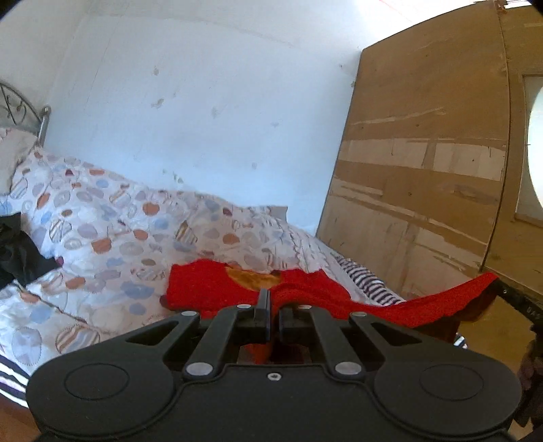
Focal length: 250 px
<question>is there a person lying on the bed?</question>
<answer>No, nobody is lying on the bed.</answer>
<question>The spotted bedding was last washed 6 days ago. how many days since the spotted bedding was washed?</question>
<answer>It was last washed 6 days ago.</answer>
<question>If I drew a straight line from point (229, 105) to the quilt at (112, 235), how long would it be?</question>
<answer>1.32 m.</answer>
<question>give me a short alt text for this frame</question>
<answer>A black gripper reaches toward red fabric on a bed with spotted bedding, with a brown panel standing to the right.</answer>
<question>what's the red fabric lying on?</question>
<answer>It's lying on the bed, on top of the spotted bedding.</answer>
